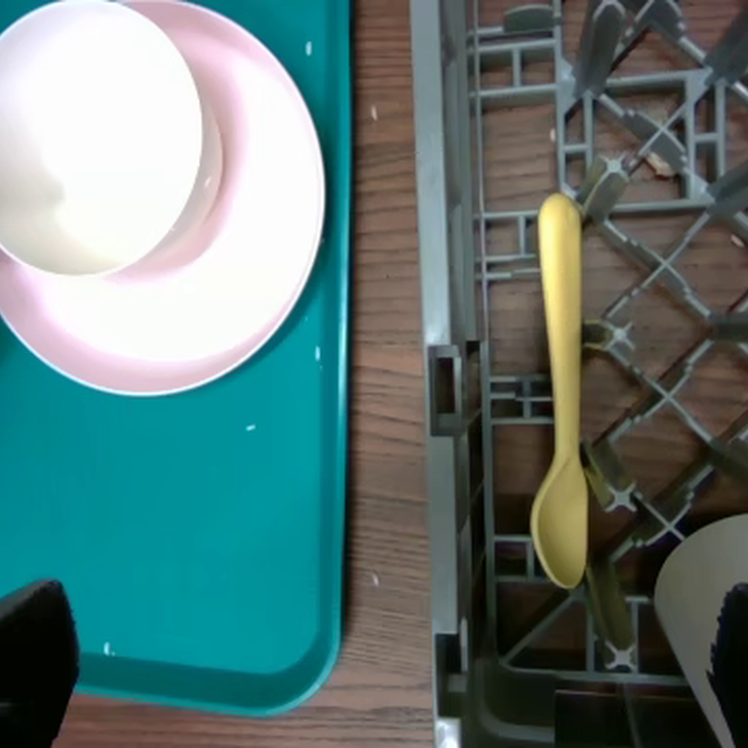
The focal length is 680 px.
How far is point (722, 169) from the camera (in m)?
0.273
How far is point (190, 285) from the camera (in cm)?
33.5
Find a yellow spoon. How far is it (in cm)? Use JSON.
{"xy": [562, 495], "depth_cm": 26.0}
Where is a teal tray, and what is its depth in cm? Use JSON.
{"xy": [13, 478], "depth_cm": 36.6}
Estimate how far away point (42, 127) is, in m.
0.340
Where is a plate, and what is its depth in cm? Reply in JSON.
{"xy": [142, 331], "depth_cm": 34.1}
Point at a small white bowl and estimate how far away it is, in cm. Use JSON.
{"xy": [92, 156], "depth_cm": 33.9}
